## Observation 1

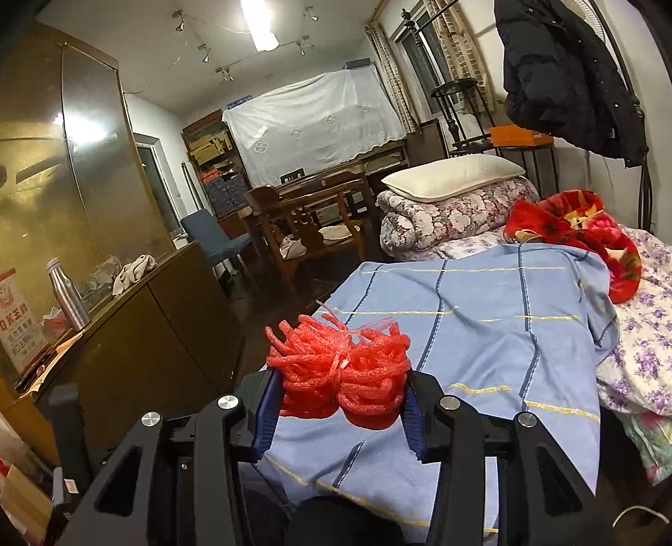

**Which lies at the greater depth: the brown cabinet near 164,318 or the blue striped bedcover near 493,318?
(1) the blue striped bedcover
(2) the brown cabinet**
(2) the brown cabinet

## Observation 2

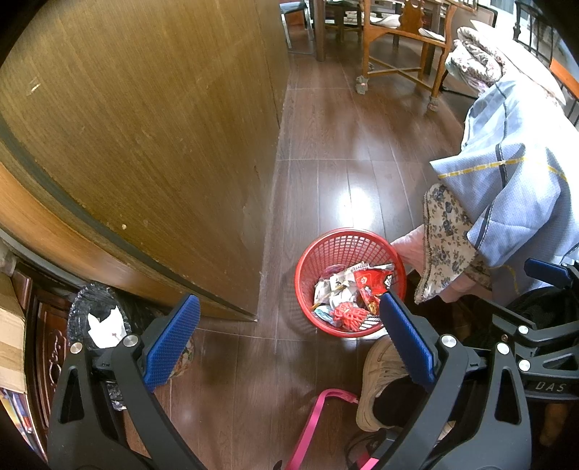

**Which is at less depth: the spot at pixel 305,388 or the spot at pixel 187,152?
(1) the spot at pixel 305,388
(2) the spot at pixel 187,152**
(2) the spot at pixel 187,152

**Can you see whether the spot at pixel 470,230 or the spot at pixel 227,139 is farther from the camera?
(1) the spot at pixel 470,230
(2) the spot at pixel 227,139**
(2) the spot at pixel 227,139

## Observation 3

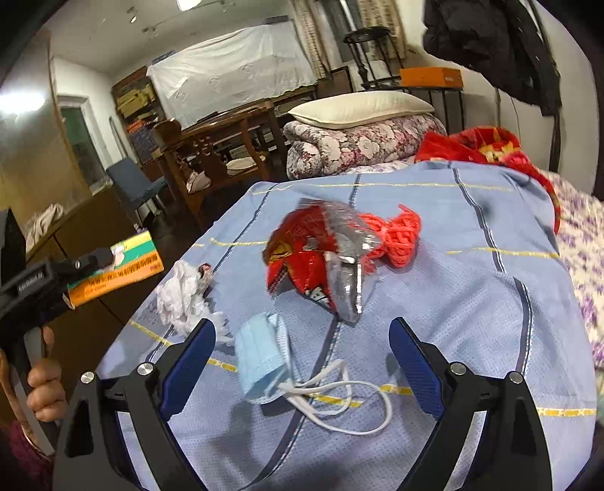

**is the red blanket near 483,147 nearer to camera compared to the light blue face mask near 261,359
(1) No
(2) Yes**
(1) No

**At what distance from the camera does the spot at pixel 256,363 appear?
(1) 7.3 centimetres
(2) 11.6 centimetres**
(2) 11.6 centimetres

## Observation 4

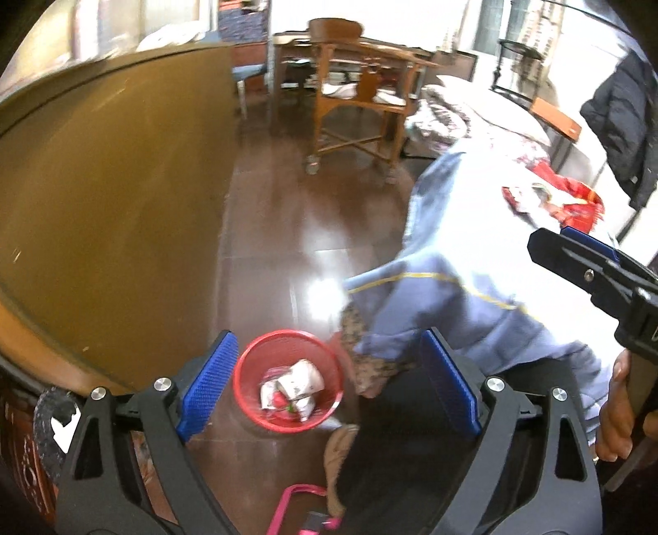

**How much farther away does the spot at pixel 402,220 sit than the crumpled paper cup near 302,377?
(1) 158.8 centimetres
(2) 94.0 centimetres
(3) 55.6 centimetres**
(3) 55.6 centimetres

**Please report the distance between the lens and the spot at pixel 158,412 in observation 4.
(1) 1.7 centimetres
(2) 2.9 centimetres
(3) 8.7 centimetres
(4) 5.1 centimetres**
(4) 5.1 centimetres

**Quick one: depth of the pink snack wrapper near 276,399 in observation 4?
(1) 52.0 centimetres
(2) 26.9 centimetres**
(1) 52.0 centimetres

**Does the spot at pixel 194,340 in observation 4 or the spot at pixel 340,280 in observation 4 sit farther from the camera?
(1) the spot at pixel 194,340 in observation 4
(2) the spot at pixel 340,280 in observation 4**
(2) the spot at pixel 340,280 in observation 4

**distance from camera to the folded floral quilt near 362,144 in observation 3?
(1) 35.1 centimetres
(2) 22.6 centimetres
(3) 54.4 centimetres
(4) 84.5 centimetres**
(4) 84.5 centimetres

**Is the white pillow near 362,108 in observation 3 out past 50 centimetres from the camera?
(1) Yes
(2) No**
(1) Yes

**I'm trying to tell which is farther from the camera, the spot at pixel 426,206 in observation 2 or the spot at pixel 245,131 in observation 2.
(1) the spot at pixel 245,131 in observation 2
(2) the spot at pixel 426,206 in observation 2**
(1) the spot at pixel 245,131 in observation 2

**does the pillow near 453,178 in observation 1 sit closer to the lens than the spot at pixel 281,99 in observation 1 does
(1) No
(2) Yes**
(2) Yes

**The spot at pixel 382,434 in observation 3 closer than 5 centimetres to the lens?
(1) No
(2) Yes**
(1) No

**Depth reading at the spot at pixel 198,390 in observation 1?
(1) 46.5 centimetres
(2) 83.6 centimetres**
(2) 83.6 centimetres

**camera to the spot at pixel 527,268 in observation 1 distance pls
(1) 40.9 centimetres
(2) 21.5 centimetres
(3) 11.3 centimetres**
(1) 40.9 centimetres

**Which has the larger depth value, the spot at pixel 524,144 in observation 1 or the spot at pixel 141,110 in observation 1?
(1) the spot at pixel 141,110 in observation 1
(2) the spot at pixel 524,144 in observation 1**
(1) the spot at pixel 141,110 in observation 1

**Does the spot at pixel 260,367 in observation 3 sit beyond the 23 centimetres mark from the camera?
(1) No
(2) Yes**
(1) No

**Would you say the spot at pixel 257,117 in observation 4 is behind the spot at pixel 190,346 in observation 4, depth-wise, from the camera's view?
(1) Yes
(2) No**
(1) Yes

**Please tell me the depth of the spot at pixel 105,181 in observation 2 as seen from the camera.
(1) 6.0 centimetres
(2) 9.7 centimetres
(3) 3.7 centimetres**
(2) 9.7 centimetres

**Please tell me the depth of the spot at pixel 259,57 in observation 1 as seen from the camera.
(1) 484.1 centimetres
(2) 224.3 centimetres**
(2) 224.3 centimetres

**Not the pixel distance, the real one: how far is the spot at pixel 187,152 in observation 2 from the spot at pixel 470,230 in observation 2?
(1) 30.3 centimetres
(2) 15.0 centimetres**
(1) 30.3 centimetres

